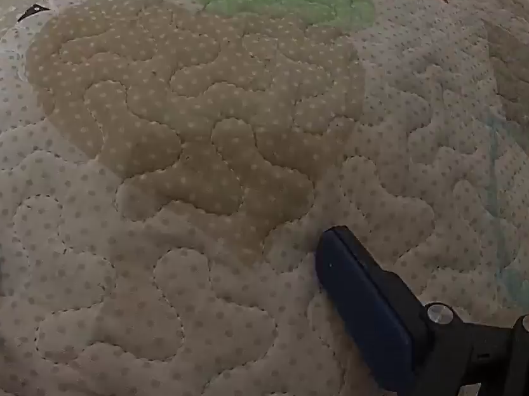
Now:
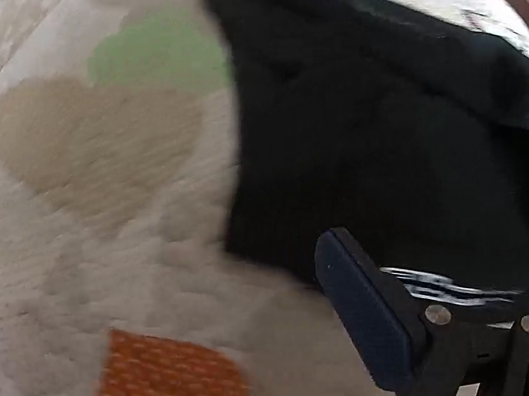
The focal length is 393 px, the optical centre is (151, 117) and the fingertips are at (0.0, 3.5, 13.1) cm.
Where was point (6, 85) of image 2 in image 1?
[62, 5]
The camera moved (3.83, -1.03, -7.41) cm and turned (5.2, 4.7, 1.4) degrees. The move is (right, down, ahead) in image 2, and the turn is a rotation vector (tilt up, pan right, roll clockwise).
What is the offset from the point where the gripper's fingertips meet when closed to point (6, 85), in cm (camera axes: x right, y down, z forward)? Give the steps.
Match in image 1: (62, 5)
Lens distortion: small
With the camera's turn undone = (62, 5) rotated by (-5.2, -4.7, -1.4) degrees = (27, 43)
Shift in y = 43 - 85 = -42 px
Pixels from centre = 43 - 117 = -74 px
Depth = (focal length × move down - pixels from centre × move ahead) / shift = (393 × (-1.03) - (-74) × (-7.41)) / (-42) = (-404.79 - 548.34) / (-42) = -953.13 / (-42) = 22.7 cm
Right of the camera ≈ -8.8 cm
Down from the camera ≈ -1.9 cm
From the fingertips = (right, down, depth) - fingertips = (-8.8, -1.9, 22.7) - (0.0, 3.5, 13.1) = (-8.8, -5.4, 9.6) cm
Would the fingertips close on that exact spot? no
